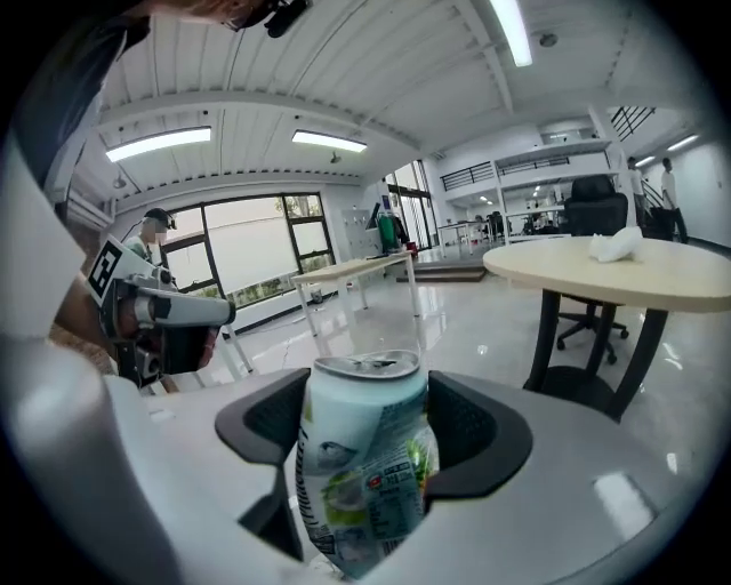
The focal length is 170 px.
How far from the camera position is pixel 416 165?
537.2 cm

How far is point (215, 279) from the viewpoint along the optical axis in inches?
104.05

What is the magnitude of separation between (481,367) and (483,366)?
21 millimetres

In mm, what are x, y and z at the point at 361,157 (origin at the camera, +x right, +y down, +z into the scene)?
(-210, -2857, 3160)

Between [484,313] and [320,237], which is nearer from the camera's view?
[484,313]

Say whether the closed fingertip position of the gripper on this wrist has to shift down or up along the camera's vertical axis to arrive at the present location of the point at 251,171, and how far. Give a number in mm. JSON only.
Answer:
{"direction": "up", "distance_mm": 2318}

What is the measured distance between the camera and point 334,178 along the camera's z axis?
373.7cm

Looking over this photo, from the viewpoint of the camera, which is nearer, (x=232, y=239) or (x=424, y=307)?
(x=424, y=307)

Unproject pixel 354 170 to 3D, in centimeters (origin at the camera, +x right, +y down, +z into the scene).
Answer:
(-41.5, -298.5, 379.7)

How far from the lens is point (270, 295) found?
343.3 cm

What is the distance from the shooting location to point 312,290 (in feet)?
11.713

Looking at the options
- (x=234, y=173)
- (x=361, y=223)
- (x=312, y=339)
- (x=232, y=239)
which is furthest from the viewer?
(x=361, y=223)

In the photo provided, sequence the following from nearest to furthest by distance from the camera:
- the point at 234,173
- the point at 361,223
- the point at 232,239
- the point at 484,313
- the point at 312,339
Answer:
the point at 484,313 → the point at 312,339 → the point at 234,173 → the point at 232,239 → the point at 361,223

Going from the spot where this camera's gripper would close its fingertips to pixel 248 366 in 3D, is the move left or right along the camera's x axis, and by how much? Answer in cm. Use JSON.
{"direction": "left", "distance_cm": 123.5}

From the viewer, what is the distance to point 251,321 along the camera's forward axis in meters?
2.839

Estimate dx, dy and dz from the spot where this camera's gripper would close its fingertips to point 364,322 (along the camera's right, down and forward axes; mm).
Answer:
(-72, 352, 2018)

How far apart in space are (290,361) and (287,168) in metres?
3.559

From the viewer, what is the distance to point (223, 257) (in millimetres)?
2758

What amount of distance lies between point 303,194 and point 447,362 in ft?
14.327

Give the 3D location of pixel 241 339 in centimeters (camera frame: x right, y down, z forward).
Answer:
(-213.2, 81.6, 239.1)

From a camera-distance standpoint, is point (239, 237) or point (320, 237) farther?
point (320, 237)

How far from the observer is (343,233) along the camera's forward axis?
3758 millimetres

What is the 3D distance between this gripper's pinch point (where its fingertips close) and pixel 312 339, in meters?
2.042

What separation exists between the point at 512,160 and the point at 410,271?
2387mm

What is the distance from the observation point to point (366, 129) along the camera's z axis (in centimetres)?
205.7

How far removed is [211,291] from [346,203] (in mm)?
3693

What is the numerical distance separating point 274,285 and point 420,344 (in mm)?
3328
